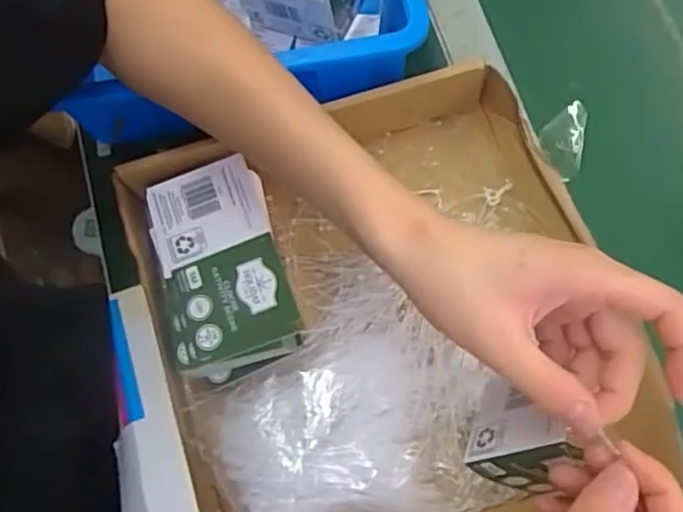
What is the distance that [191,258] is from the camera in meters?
0.419

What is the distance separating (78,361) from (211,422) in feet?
0.832

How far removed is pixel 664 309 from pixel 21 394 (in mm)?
553

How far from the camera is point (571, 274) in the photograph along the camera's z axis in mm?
280

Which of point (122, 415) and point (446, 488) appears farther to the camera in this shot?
point (122, 415)

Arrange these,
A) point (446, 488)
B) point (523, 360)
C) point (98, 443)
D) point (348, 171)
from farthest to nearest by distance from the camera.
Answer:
point (98, 443), point (446, 488), point (348, 171), point (523, 360)

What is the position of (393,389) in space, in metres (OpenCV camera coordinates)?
(0.034, 0.087, 0.409)

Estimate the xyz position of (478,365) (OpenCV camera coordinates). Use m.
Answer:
(0.091, 0.073, 0.417)

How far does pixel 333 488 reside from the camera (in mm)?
387

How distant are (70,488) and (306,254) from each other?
1.080 ft

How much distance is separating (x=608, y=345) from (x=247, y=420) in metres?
0.227

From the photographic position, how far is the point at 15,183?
1.003m

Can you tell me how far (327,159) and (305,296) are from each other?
15.3cm

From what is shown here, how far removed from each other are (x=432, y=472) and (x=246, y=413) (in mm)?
126

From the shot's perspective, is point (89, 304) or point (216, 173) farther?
point (89, 304)

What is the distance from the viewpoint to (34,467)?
58.0 cm

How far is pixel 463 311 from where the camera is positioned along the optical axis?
0.293 metres

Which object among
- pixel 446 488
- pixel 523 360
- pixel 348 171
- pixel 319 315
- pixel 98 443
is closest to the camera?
pixel 523 360

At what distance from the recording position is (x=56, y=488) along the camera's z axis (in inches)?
22.77

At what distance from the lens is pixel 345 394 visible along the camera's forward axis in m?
0.406

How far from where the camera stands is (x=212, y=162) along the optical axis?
43.7 cm

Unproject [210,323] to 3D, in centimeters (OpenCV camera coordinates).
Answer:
(-8.3, 4.3, 40.3)

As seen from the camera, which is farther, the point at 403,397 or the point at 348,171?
the point at 403,397
